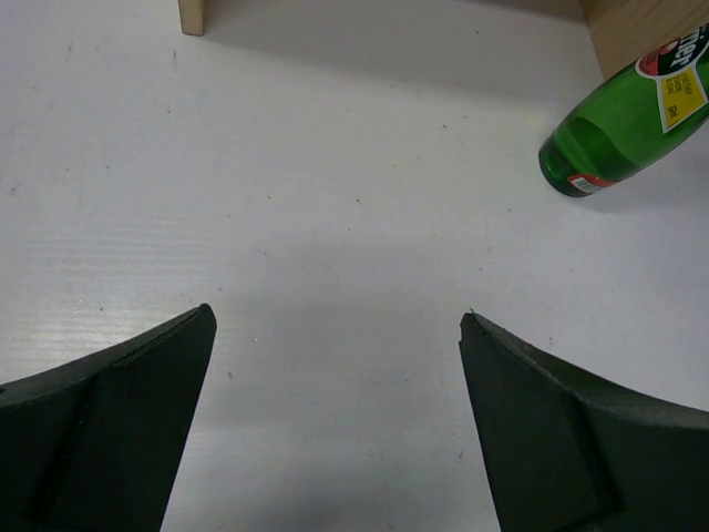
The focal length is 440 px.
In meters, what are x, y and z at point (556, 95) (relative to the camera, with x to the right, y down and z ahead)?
(0.186, -0.158, 0.392)

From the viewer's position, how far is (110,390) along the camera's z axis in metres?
0.09

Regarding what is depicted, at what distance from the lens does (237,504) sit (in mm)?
227

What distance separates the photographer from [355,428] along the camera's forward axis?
0.26 m

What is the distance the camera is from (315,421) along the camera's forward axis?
251 mm

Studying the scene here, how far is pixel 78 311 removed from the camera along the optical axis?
235mm

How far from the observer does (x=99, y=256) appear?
24.6 centimetres

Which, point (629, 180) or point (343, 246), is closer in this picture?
point (343, 246)

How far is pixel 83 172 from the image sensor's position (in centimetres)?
25.8

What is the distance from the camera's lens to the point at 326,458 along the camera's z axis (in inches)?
9.70

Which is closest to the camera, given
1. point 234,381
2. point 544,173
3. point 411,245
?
point 234,381

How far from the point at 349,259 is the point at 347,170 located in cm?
6.7

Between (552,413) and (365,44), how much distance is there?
0.34m

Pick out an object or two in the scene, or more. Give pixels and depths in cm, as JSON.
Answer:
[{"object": "bottle", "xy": [626, 116], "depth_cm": 28.4}]

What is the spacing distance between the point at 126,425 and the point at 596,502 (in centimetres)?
9.2

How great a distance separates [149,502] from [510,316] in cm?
26.1

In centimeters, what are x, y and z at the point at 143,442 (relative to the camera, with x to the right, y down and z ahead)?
(-4.9, 4.1, 10.1)

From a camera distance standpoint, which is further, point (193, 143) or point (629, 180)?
point (629, 180)
